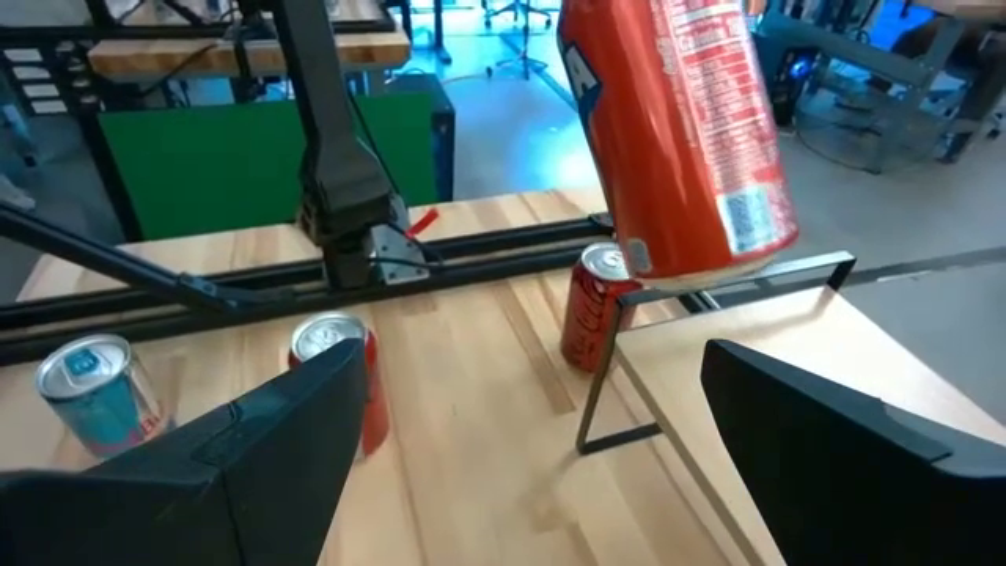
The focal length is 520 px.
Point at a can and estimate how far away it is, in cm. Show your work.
Location: (676, 132)
Edge pixels: (592, 154), (769, 103)
Span in the image = √((769 − 592)² + (154 − 103)²) = 184 px
True span ≈ 6.1 cm
Depth = focal length × true span ÷ span in the image = 520 × 6.1 ÷ 184 = 17.2 cm
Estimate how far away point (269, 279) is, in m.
0.586
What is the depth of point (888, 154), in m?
2.846
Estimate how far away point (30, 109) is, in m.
1.390
